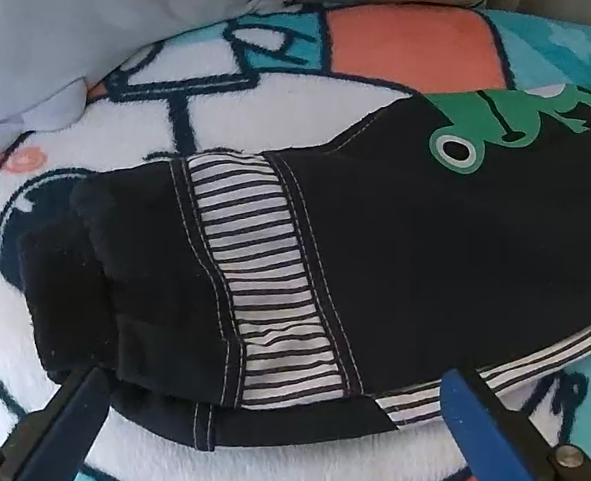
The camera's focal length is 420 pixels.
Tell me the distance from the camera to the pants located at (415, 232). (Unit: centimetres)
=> 19.2 centimetres
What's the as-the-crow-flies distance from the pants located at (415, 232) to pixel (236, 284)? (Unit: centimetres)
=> 8.5 centimetres
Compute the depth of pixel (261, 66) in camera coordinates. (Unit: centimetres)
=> 26.8 centimetres
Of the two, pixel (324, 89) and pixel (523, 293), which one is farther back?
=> pixel (324, 89)
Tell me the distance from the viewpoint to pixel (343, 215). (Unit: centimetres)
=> 19.1 centimetres
